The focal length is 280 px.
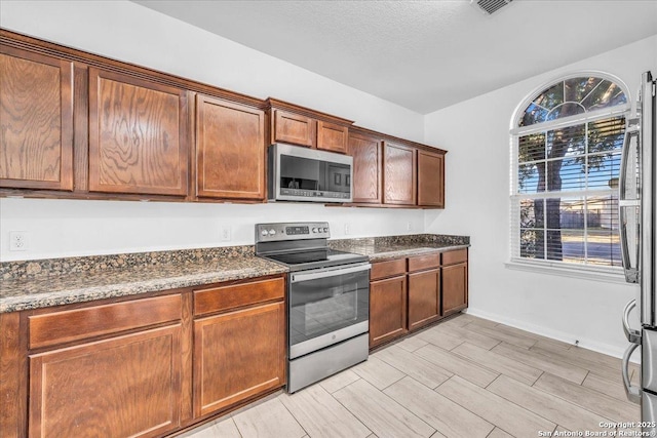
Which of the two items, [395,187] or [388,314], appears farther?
[395,187]

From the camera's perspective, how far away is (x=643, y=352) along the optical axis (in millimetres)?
1134

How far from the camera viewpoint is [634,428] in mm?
1762

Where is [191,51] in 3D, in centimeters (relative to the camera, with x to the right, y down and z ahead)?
(-113, -138, 232)

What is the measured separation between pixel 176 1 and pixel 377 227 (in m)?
2.94

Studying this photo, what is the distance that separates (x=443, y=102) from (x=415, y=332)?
3.02 metres

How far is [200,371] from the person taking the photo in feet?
5.71

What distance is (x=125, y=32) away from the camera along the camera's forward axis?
2.05 m

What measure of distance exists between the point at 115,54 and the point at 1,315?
69.9 inches

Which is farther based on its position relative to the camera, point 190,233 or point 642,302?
point 190,233

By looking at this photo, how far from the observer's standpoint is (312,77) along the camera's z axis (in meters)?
3.09

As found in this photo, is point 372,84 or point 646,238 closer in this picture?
point 646,238

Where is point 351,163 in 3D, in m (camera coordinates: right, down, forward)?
(0.23, -0.55, 2.82)

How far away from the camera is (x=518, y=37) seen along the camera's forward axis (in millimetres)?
2441

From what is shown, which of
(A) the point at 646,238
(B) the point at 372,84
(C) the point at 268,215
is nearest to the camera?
(A) the point at 646,238

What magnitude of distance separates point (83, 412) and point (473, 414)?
229 centimetres

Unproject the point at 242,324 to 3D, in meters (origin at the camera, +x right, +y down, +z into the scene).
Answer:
(-0.57, 0.71, 1.89)

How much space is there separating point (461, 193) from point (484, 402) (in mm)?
2604

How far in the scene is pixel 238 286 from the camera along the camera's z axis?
6.10 ft

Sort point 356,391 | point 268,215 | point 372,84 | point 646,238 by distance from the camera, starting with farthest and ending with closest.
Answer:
point 372,84
point 268,215
point 356,391
point 646,238

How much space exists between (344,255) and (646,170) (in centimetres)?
187

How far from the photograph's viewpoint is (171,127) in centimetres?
192

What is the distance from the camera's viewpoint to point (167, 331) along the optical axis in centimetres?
162
